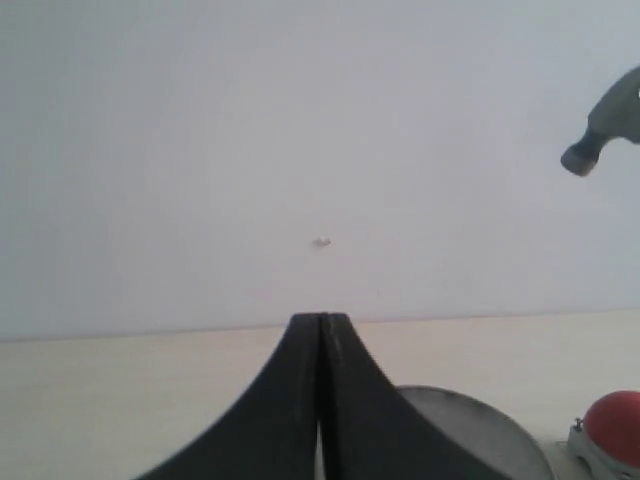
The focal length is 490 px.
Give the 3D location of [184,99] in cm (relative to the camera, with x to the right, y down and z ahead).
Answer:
(-16.0, -14.2, 59.3)

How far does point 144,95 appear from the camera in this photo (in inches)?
23.00

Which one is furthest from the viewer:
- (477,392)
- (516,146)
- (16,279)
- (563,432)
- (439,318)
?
(439,318)

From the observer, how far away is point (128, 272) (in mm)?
650

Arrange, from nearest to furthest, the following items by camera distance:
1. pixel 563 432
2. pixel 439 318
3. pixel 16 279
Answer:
pixel 563 432 < pixel 16 279 < pixel 439 318

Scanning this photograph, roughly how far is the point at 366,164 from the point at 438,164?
0.335 ft

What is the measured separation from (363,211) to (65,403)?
1.381 feet

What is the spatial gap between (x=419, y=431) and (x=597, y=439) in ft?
1.620

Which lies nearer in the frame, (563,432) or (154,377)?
(563,432)

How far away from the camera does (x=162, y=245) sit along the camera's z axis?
64.7cm

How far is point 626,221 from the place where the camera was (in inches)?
29.95

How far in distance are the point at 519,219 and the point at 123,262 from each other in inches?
21.98

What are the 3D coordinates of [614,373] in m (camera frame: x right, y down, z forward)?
(0.380, 0.200, 0.638)

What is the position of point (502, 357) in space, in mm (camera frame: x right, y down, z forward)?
(246, 186, 661)

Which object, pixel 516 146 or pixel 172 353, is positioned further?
pixel 516 146

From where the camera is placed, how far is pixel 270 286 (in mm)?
692

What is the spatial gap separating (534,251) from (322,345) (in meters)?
0.729

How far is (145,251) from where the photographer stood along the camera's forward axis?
2.117 ft

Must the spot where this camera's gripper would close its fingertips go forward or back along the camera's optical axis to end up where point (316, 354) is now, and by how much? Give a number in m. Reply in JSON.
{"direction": "back", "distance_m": 0.025}

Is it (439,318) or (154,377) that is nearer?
(154,377)

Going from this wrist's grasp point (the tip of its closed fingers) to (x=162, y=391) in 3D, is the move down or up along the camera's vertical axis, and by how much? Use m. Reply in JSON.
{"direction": "down", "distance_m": 0.166}

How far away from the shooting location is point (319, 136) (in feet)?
2.084

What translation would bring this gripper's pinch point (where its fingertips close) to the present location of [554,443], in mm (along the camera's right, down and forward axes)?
(241, 200, 391)

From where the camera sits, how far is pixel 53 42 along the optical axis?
21.70 inches

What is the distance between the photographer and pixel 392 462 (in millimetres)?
62

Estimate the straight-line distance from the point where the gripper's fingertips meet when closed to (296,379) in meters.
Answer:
0.035

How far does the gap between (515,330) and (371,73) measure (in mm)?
430
